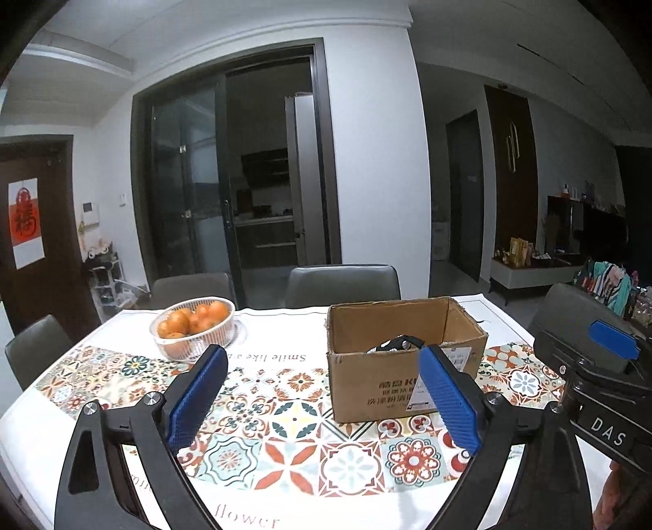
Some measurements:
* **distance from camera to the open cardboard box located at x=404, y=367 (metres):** 0.31
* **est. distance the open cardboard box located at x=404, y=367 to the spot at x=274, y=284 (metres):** 2.79
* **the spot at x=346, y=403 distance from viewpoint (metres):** 0.33
